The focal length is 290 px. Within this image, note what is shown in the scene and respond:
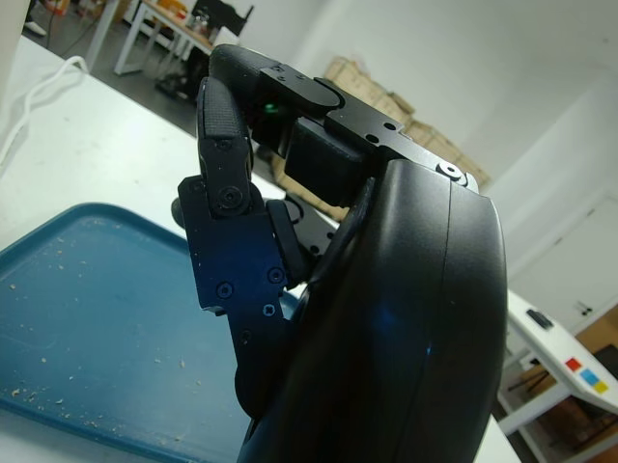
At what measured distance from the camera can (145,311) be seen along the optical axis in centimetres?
20.2

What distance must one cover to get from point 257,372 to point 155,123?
521mm

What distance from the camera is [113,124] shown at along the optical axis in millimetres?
394

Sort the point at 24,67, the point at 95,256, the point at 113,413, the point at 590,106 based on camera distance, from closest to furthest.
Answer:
the point at 113,413 → the point at 95,256 → the point at 24,67 → the point at 590,106

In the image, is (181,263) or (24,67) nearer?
(181,263)

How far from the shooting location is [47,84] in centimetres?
37.2

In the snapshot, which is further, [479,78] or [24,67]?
[479,78]

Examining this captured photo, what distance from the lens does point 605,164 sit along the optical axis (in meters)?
2.864

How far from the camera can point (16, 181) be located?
229mm

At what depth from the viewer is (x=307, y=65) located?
3333mm

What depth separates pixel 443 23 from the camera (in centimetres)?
309.1

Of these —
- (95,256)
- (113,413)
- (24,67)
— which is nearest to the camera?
(113,413)

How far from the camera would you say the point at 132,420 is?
0.493 feet

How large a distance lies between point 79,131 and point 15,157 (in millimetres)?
103

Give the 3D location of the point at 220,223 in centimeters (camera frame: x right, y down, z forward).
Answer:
(-2.1, -0.1, 7.8)

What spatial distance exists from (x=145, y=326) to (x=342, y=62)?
11.533ft

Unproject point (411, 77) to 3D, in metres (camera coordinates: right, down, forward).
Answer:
(1.258, -1.707, 3.288)

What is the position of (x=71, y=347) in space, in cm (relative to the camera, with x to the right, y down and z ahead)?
(-12.7, 6.6, 15.9)

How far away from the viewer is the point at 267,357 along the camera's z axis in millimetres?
71

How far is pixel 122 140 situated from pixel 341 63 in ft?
10.808

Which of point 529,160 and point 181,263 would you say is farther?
point 529,160

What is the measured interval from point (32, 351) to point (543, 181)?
4.010 metres

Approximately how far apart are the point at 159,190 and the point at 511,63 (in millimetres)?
4284
